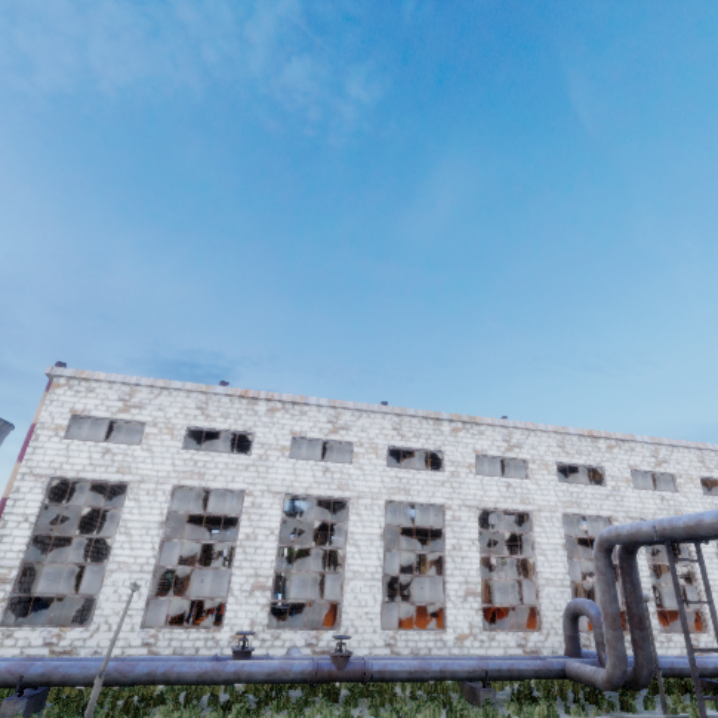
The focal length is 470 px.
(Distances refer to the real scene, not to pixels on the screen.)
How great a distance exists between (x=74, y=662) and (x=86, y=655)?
4321 millimetres

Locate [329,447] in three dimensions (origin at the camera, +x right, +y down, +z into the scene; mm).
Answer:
(-1798, 5999, 31470)

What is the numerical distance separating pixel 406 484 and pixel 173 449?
10.3m

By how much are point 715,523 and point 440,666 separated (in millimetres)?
9538

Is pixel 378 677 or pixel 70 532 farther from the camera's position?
pixel 70 532

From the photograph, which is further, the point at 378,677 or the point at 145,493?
the point at 145,493

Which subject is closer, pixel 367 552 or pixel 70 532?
pixel 367 552

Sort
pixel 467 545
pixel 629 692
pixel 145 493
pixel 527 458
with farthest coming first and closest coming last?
pixel 527 458 > pixel 467 545 > pixel 145 493 > pixel 629 692

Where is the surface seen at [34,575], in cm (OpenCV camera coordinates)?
(-1371, 934, 2161)

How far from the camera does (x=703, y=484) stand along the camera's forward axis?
33.3 m

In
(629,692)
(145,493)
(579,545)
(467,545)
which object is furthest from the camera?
(579,545)

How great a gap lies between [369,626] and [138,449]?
1200 centimetres

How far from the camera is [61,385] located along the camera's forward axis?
21.2 m

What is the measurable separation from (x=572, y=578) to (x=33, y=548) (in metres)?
38.7

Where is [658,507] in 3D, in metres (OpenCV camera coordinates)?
(15.88, 7.97, 23.84)

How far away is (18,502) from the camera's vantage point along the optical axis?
19153mm

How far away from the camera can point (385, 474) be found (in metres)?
22.0

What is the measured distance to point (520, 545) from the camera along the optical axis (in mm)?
40103

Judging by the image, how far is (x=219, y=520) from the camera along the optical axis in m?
36.1

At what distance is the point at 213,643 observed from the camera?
18282mm

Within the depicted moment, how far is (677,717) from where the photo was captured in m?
13.8

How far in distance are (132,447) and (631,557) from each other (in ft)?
63.7

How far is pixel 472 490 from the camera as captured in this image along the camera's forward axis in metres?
22.5
